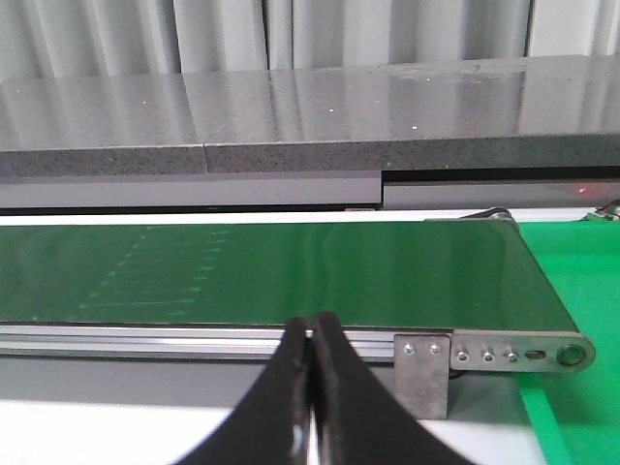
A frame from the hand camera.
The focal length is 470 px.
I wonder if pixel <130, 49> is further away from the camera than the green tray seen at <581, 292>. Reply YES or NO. YES
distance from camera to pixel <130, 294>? approx. 0.358 meters
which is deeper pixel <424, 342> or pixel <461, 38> pixel <461, 38>
